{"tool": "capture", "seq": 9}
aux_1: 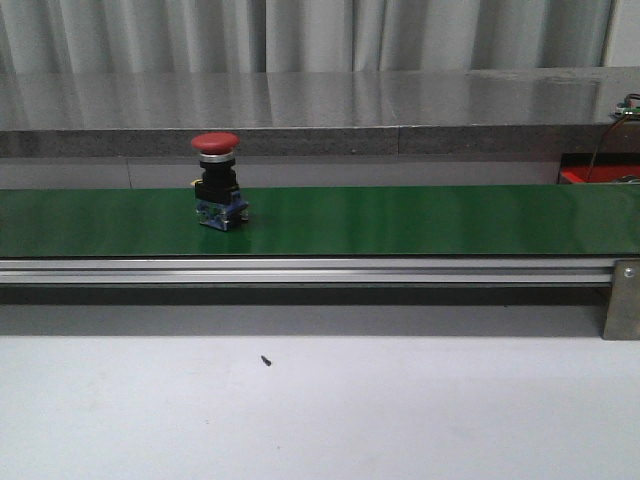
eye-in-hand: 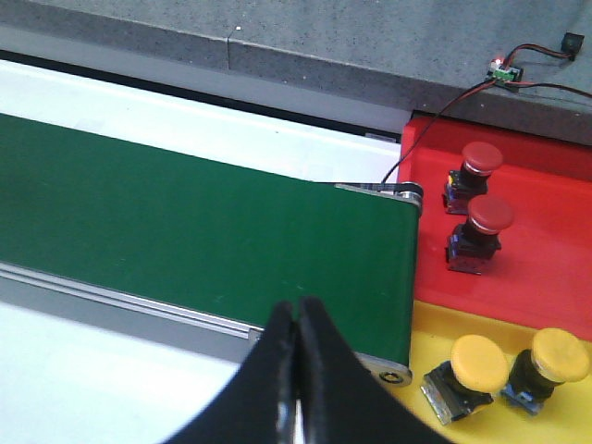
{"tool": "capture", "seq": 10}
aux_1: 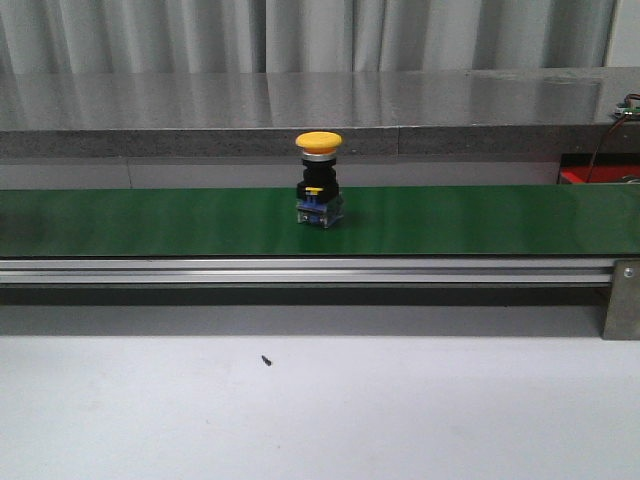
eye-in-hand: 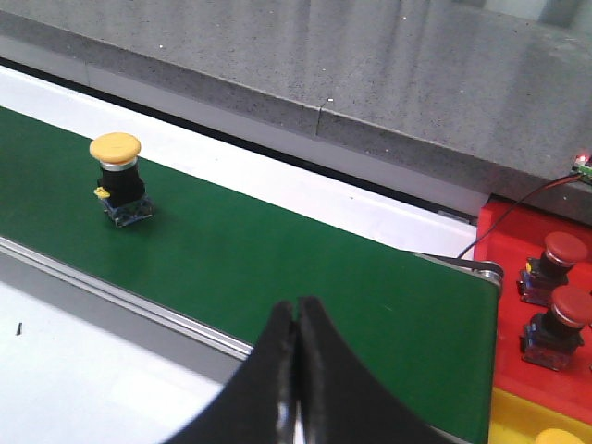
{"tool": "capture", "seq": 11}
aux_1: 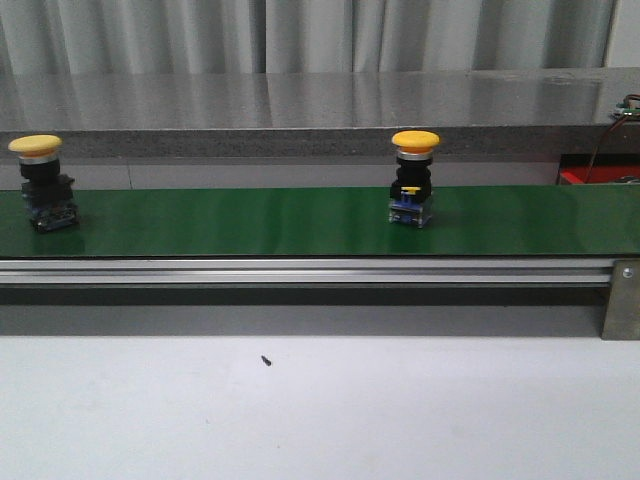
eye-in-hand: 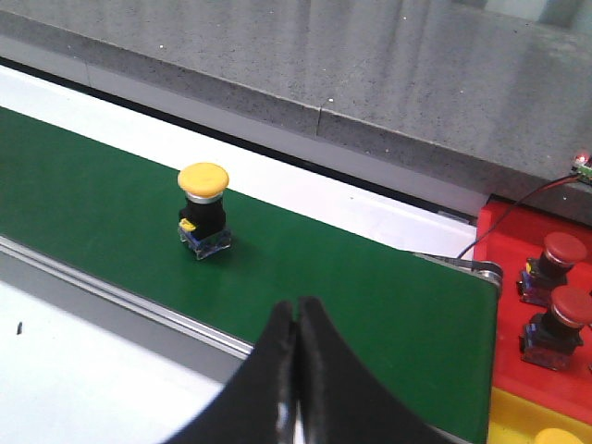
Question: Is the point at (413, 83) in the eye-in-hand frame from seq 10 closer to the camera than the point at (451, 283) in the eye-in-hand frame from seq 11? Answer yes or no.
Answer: No

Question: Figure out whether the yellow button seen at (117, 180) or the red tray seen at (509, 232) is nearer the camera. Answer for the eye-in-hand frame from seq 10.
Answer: yellow button

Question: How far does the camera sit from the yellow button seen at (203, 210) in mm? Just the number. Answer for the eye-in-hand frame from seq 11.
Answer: 350

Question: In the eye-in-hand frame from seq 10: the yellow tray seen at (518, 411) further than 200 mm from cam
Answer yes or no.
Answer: Yes

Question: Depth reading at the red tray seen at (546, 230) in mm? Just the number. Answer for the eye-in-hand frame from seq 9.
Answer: 473

